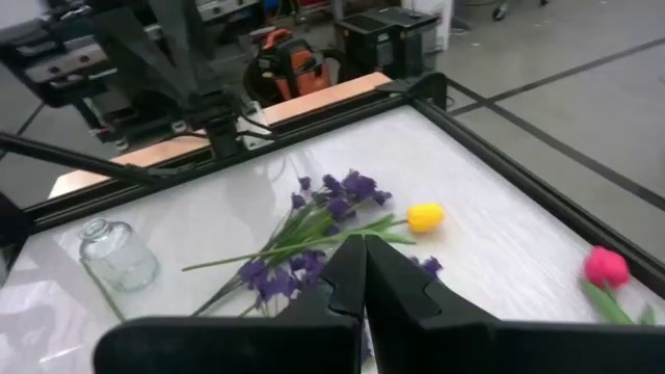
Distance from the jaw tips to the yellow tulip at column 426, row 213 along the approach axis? 27.8 centimetres
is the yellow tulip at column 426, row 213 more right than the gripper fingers yes
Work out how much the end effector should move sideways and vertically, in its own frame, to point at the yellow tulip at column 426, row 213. right by 10.2 centimetres / down by 11.7 centimetres
